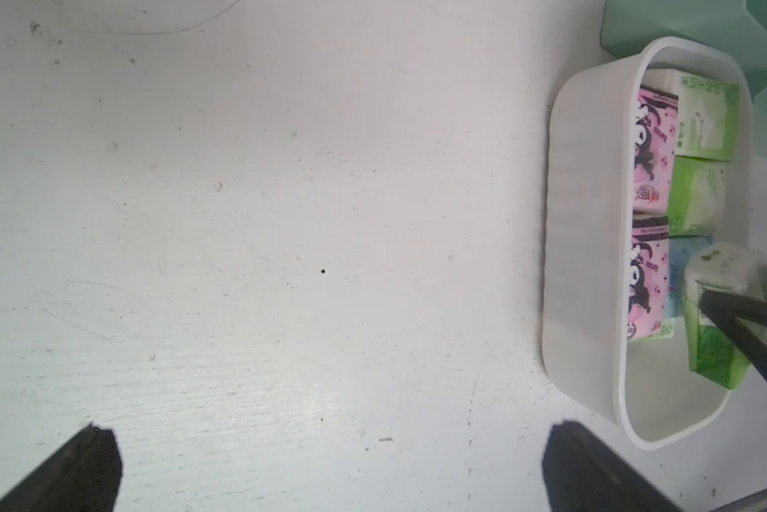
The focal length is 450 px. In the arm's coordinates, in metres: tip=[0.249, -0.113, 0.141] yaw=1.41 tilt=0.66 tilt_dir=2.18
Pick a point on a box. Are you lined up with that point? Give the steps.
Box: pixel (577, 222)
Spot straight below the gripper: (193, 297)
Offset right in the image ≈ 0.243 m
Offset up in the image ≈ 0.023 m
Image right, in the arm's axes = (cos(yaw), sin(yaw)) = (cos(1.41), sin(1.41)) = (0.160, 0.987)
Image up, in the arm's axes = (-sin(yaw), cos(yaw)) = (-0.987, 0.160)
Move = offset right × image right + offset up × image up = 0.243 × (0.160, 0.987) + 0.023 × (-0.987, 0.160) = (0.016, 0.244) m
Target = tip + move = (0.249, -0.113) + (0.016, 0.244) = (0.265, 0.131) m
Length of the move = √(0.016² + 0.244²) = 0.245 m
Lined up (within 0.02 m)? 0.245 ≥ 0.02, so no
